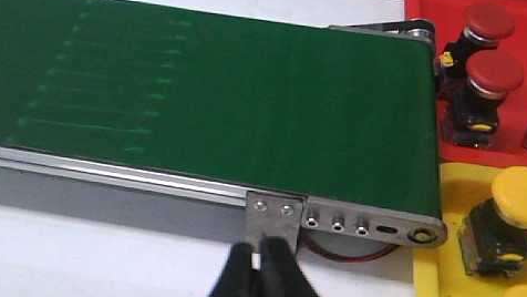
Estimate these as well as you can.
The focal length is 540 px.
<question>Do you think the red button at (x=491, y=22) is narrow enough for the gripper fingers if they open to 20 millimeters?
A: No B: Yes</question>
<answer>A</answer>
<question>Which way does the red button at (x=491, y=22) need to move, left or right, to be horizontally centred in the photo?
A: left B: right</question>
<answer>A</answer>
